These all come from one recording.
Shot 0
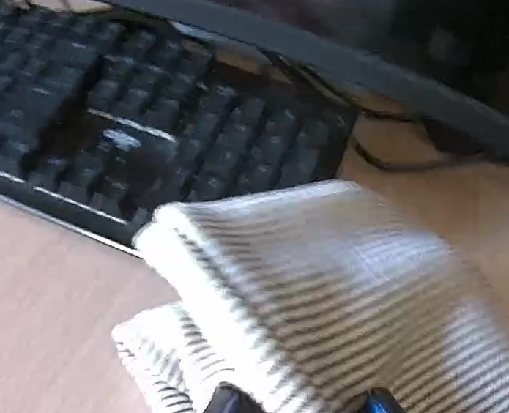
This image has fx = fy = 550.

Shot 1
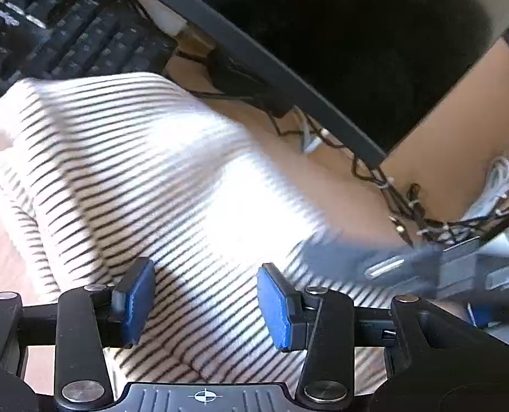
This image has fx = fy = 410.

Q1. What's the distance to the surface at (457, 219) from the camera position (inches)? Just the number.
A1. 26.1

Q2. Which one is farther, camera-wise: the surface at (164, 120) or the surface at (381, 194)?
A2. surface at (381, 194)

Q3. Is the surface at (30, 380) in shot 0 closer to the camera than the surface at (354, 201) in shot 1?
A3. Yes

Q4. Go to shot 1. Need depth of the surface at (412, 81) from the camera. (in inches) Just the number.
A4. 11.5

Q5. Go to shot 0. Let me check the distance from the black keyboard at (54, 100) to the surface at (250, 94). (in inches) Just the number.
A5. 4.3

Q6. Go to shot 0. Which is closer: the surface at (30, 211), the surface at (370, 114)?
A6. surface at (30, 211)

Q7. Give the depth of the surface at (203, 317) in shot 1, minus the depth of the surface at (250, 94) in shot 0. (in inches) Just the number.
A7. -6.6

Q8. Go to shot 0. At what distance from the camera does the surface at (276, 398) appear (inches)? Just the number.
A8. 4.9

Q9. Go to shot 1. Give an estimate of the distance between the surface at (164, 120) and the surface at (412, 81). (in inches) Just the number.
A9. 8.4

